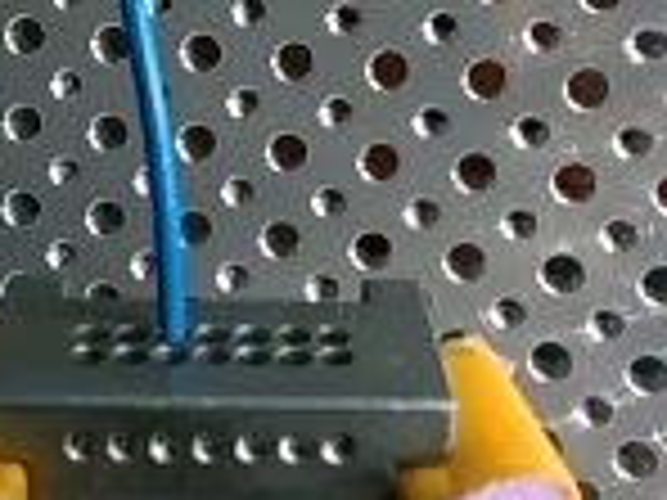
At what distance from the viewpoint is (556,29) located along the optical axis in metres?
0.280

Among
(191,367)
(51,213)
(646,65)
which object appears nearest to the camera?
(191,367)

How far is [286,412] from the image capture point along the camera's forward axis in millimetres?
114

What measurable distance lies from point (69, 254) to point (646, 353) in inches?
5.08

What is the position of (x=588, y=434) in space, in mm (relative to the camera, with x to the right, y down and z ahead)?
(55, 40, 305)

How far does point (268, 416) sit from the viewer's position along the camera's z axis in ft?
0.373

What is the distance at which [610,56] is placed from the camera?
0.278 metres

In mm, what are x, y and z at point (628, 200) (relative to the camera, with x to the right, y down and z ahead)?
(60, -10, 287)

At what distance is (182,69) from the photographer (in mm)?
289

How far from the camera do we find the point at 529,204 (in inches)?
11.42

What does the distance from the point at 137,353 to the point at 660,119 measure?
0.614 feet

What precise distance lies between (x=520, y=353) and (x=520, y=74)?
0.061m

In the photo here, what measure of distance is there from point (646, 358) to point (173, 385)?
0.205 meters

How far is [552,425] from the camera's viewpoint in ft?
1.003

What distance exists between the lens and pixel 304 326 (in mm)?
122

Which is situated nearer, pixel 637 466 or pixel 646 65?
pixel 646 65

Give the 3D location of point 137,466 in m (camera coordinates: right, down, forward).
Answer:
(-0.017, 0.018, 0.114)

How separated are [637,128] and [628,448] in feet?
0.239

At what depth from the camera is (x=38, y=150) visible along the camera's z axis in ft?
0.982

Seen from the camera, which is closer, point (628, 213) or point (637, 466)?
point (628, 213)

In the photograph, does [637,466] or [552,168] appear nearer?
[552,168]

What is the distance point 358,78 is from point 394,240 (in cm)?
3.6

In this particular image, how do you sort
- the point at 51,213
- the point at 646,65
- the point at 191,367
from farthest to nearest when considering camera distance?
the point at 51,213 → the point at 646,65 → the point at 191,367
